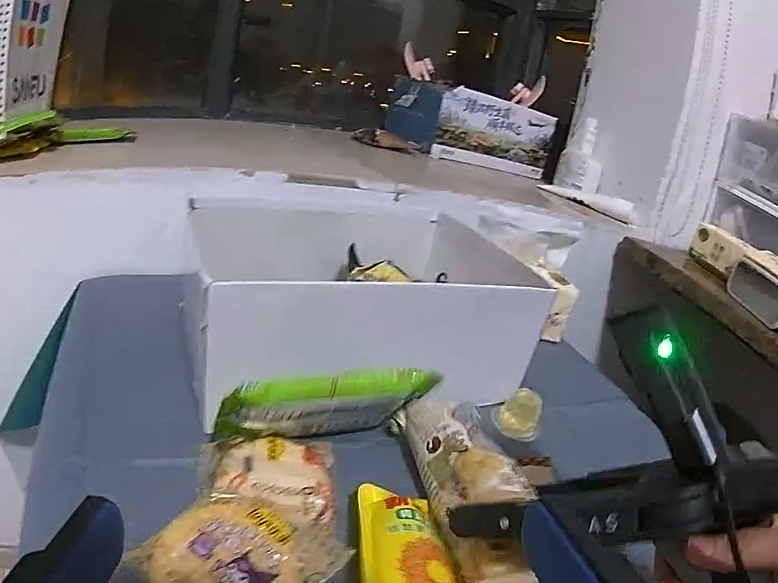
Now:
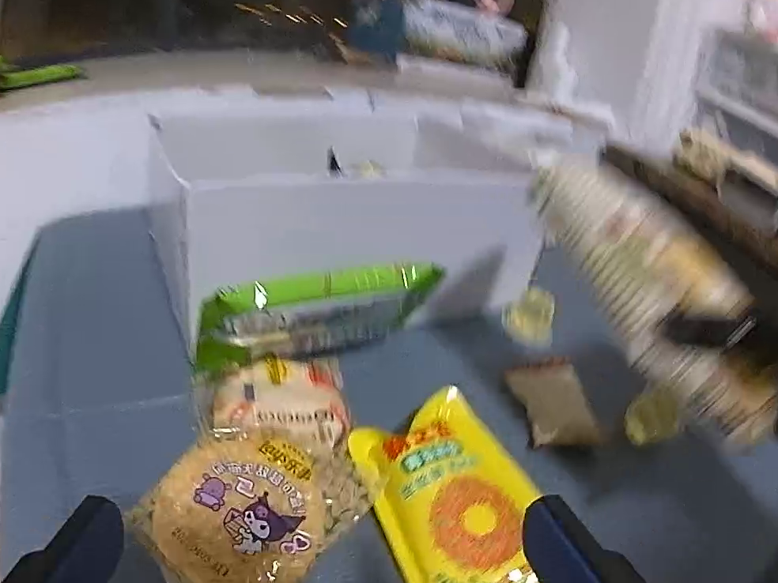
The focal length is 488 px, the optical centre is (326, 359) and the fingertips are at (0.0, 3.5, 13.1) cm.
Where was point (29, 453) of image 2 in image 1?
[53, 492]
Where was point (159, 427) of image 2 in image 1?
[167, 484]
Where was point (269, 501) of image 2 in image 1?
[251, 557]
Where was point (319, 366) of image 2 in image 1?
[314, 449]
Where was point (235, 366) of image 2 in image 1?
[241, 440]
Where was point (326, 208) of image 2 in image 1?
[338, 310]
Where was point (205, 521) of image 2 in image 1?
[194, 567]
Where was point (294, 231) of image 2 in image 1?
[304, 331]
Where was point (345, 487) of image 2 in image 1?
[316, 554]
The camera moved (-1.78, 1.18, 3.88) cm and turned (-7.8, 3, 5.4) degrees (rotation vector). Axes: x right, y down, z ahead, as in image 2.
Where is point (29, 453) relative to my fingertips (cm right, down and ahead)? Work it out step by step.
Same point in image 1: (53, 492)
Lens distortion: too large to triangulate
Depth ≈ 22.9 cm
Right of the camera ≈ -16.4 cm
Down from the camera ≈ 5.2 cm
Offset = (right, down, depth) - fingertips = (-16.4, 5.2, 22.9) - (0.0, 3.5, 13.1) = (-16.4, 1.7, 9.8) cm
Between the fingers? no
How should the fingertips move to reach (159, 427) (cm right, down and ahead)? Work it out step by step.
Same point in image 1: (167, 484)
Lens distortion: small
With the camera's turn undone = (167, 484) rotated by (7.8, -3, -5.4) degrees = (152, 432)
Parallax in x = 152 - 159 = -7 px, too small to triangulate
Depth ≈ 25.6 cm
Right of the camera ≈ -9.2 cm
Down from the camera ≈ 3.8 cm
Offset = (right, down, depth) - fingertips = (-9.2, 3.8, 25.6) - (0.0, 3.5, 13.1) = (-9.2, 0.3, 12.5) cm
Between the fingers? no
